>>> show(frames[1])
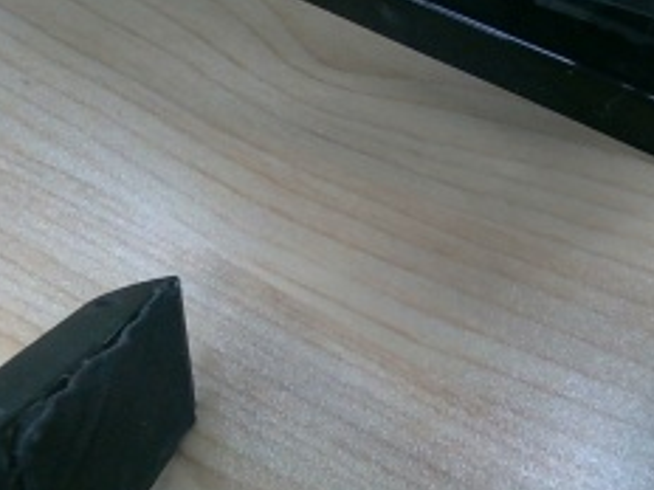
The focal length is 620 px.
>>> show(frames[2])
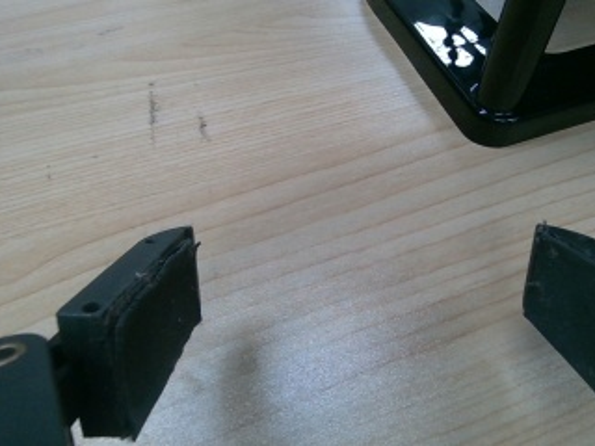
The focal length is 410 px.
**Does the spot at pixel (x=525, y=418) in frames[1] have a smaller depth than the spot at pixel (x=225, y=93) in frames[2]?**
Yes.

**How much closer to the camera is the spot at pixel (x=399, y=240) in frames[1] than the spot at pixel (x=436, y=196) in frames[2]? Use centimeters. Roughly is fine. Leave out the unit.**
3

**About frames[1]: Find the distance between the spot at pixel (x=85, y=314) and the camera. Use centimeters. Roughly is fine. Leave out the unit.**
8

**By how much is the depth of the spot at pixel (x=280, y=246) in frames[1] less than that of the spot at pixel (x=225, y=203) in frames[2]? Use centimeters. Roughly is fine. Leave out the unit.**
4

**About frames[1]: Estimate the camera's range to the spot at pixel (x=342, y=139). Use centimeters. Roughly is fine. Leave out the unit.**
12

